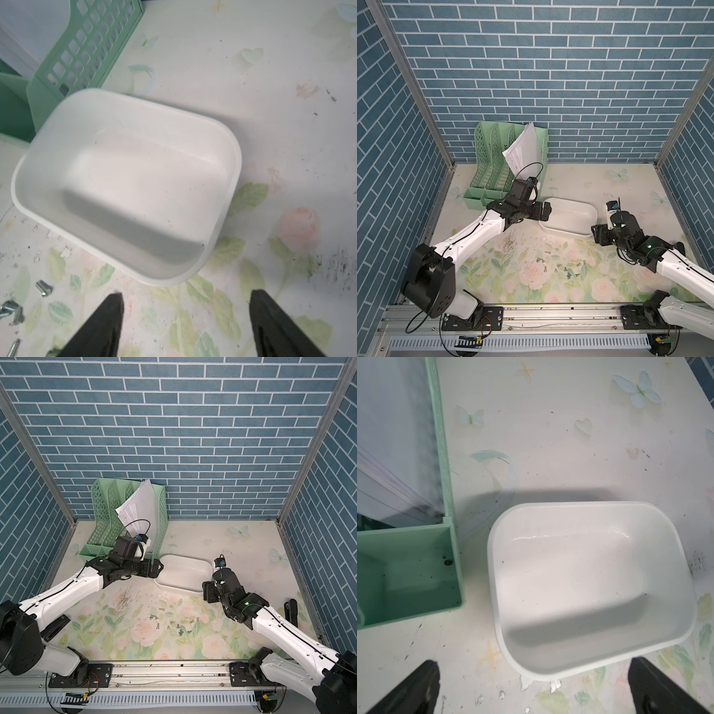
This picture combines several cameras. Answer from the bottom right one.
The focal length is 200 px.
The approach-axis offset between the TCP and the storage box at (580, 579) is 16.9 centimeters.
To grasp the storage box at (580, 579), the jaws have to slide right.
